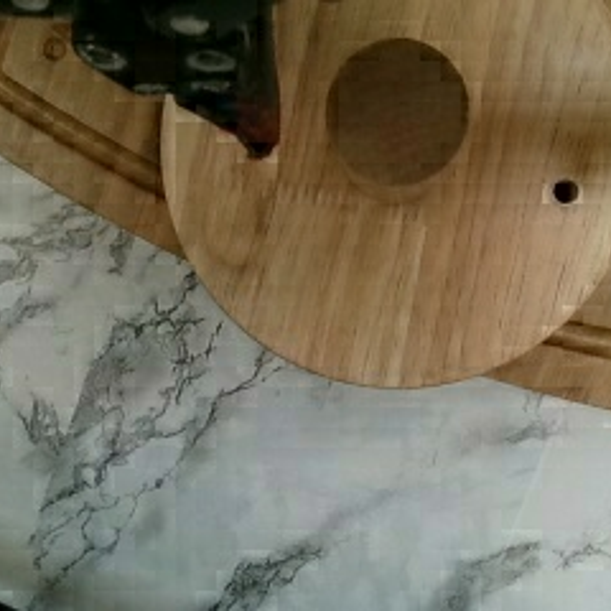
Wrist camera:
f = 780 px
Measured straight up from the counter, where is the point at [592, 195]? Its height is 4.7 centimeters.
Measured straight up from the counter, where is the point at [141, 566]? It's 0.0 centimeters up.
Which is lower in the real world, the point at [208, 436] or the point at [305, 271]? The point at [208, 436] is lower.
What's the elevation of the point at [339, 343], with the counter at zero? It's 4.3 centimeters up.
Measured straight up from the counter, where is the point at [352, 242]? Its height is 4.6 centimeters.
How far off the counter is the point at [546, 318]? Its height is 4.4 centimeters.
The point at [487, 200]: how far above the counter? It's 4.7 centimeters up.
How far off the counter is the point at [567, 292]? Its height is 4.5 centimeters.
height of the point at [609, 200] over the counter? It's 4.7 centimeters up.
